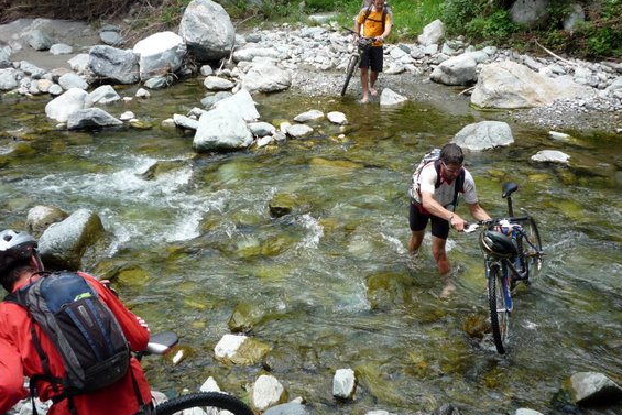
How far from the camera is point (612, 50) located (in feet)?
50.3

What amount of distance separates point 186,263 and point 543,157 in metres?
6.71

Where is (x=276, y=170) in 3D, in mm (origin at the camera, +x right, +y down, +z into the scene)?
(-616, -673, 10804)

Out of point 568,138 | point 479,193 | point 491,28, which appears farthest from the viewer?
point 491,28

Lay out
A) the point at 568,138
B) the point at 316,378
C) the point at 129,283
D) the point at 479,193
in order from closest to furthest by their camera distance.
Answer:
the point at 316,378 < the point at 129,283 < the point at 479,193 < the point at 568,138

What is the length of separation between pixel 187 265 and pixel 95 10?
17.5 m

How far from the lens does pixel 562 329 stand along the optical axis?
6.51 metres

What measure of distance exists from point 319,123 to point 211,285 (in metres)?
6.36

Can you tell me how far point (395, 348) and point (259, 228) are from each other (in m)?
3.31

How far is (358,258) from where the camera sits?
8.07 meters

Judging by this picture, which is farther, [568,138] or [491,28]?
[491,28]

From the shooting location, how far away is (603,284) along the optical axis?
290 inches

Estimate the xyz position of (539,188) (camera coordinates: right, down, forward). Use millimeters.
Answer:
(3748, -305, 9866)

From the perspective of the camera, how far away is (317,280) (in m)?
7.57

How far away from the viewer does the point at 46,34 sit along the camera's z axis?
20.6 meters

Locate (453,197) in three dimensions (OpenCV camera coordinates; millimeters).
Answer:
(1552, -108, 6578)

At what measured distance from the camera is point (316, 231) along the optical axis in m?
8.72

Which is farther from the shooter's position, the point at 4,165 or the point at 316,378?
the point at 4,165

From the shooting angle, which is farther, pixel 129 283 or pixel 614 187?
pixel 614 187

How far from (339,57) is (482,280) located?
37.1ft

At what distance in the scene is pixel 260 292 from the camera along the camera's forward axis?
7.27m

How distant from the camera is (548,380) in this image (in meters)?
5.73

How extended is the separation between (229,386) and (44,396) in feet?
9.52
